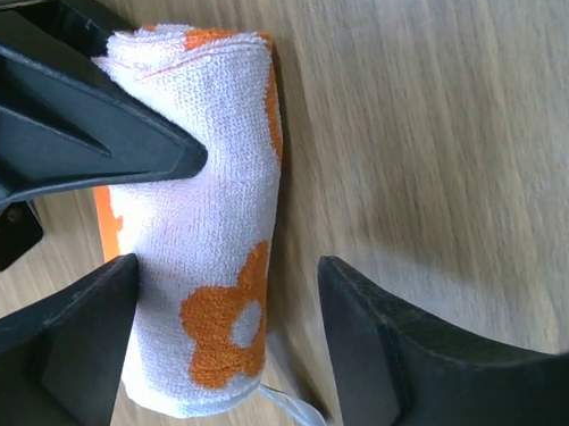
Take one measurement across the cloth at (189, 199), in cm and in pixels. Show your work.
Actual span ≈ 13.0 cm
Endpoints: (189, 27), (189, 416)
Span in pixels = 416 - 27 = 389 px
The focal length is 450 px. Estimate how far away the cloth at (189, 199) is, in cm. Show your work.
Depth = focal length * actual span / span in pixels = 450 * 13.0 / 389 = 15.0 cm
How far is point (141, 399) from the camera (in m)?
0.159
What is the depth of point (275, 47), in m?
0.154
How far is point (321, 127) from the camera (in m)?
0.154
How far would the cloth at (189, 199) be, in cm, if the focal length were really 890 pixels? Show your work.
Depth = focal length * actual span / span in pixels = 890 * 13.0 / 389 = 29.7 cm
